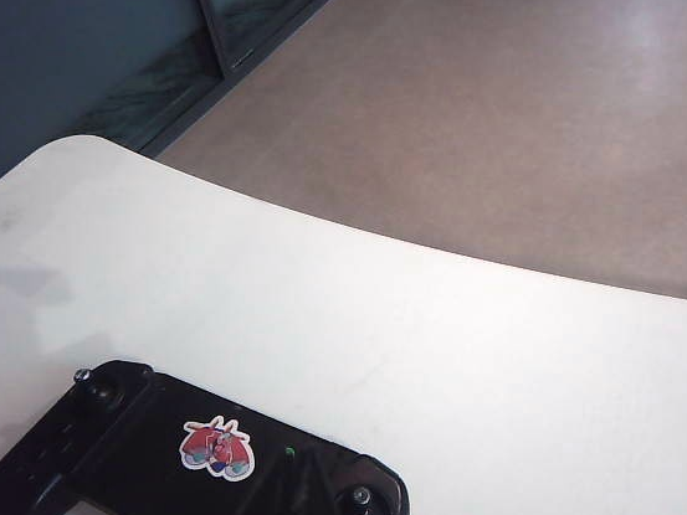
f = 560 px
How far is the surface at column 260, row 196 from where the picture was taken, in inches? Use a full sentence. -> Relative to the camera, the surface at column 260, row 196 sits at a depth of 64.0 inches.
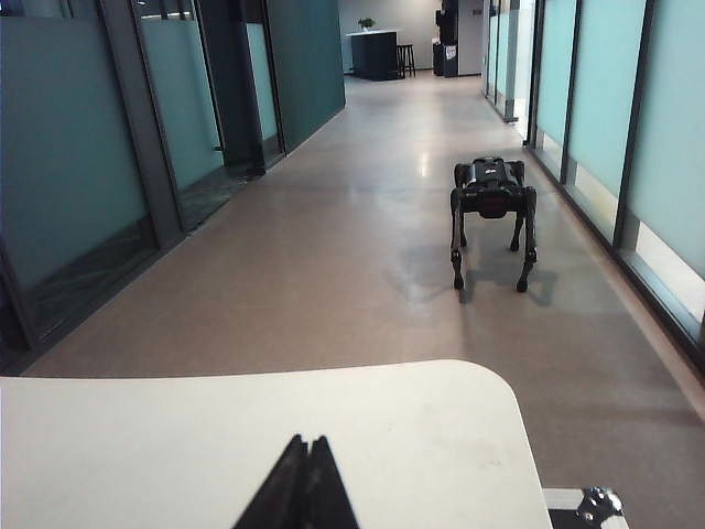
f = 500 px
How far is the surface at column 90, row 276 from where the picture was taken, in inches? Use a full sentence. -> Relative to the camera, the surface at column 90, row 276 sits at a depth of 87.5 inches.
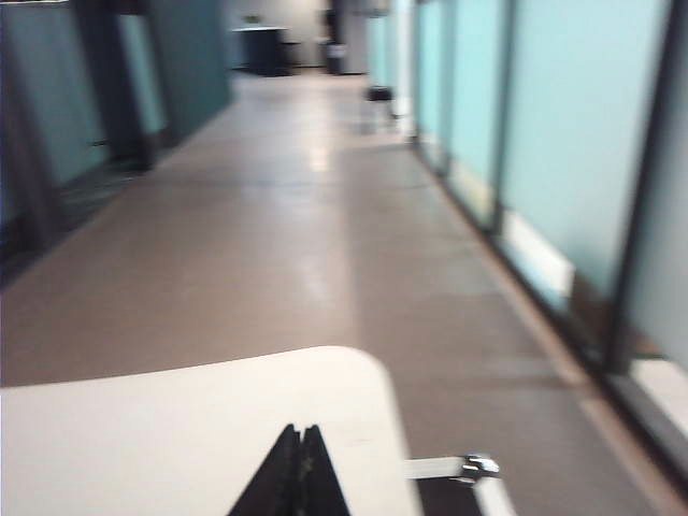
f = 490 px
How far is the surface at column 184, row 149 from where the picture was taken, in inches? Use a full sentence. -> Relative to the camera, the surface at column 184, row 149 sits at a depth of 184.0 inches.
